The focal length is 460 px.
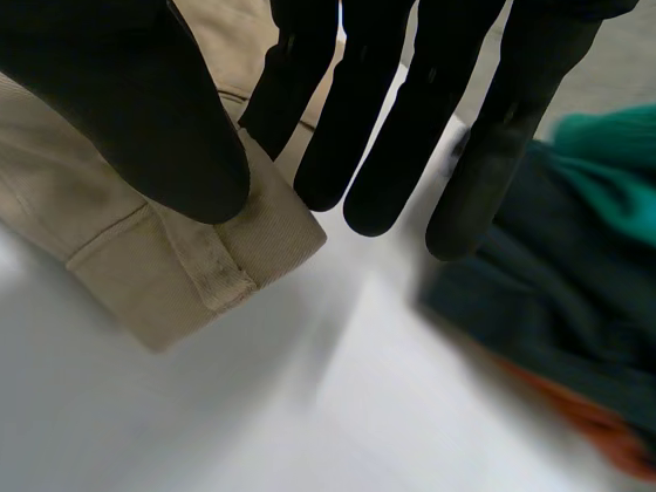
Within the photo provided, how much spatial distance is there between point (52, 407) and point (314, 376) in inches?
3.77

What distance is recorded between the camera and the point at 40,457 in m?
0.116

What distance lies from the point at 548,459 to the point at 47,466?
0.242 m

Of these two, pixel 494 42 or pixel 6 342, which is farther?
pixel 494 42

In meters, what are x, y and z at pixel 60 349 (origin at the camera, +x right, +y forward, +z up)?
(-0.081, 0.135, -0.031)

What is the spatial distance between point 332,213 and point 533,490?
175 millimetres

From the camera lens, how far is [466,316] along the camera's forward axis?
0.245m

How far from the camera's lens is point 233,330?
0.178m

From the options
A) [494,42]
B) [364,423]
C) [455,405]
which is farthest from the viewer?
[494,42]

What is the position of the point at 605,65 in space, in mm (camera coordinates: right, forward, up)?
(330, 558, 216)

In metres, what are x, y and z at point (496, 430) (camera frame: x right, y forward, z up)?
(0.086, 0.239, -0.095)

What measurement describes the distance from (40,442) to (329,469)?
0.095m

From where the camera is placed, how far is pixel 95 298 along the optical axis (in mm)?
152

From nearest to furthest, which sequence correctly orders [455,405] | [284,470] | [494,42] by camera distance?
[284,470] < [455,405] < [494,42]

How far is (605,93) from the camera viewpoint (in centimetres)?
57.1

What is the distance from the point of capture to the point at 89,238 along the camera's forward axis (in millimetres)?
136

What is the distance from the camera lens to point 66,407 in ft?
0.417

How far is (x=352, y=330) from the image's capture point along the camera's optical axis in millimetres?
219

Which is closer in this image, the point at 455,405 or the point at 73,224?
the point at 73,224

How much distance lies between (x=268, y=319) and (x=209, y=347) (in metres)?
0.032

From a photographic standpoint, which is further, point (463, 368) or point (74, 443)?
point (463, 368)

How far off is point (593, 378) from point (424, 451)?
0.308ft

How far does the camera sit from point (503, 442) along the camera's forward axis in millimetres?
236
